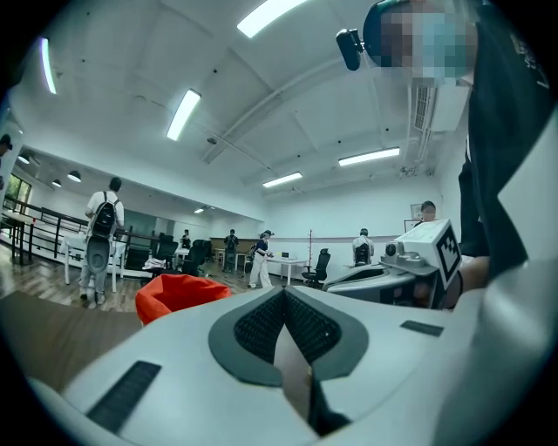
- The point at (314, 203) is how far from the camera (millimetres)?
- roughly 4213 mm
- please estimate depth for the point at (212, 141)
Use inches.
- roughly 79 in
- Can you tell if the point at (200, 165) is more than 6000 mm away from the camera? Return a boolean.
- false
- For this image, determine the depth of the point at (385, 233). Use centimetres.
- roughly 289 cm
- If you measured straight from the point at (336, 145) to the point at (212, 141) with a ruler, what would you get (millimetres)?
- roughly 2639 mm
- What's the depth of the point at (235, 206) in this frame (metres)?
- roughly 4.24 m
